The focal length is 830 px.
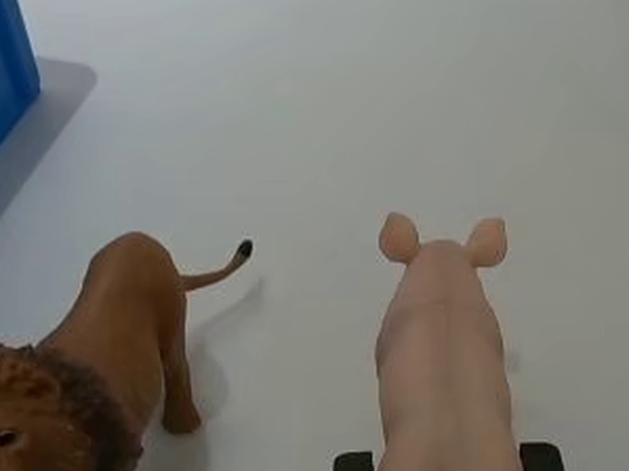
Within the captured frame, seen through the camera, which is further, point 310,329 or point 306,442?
point 310,329

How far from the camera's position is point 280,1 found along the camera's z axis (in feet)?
1.279

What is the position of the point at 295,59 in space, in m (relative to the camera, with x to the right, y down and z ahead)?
(-0.007, -0.074, 0.355)

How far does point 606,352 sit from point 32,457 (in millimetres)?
160

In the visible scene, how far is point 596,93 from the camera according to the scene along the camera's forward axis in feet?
1.088

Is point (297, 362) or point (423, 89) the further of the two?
point (423, 89)

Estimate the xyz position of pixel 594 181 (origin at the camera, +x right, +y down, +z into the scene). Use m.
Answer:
(0.102, -0.020, 0.292)

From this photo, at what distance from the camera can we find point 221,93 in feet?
1.108

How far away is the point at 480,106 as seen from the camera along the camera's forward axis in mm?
328

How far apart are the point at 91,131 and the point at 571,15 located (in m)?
0.217

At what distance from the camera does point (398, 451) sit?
0.522ft

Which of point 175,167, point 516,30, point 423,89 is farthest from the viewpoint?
point 516,30

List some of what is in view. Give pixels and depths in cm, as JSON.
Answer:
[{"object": "brown lion doll", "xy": [51, 415], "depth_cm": 15.0}, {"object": "pink pig", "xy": [438, 394], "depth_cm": 16.3}]

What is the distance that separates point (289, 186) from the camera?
0.970ft

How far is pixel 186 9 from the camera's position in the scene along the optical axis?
386mm

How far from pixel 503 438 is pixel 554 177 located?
0.516 ft

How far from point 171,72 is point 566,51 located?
0.552ft

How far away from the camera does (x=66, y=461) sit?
15.0 centimetres
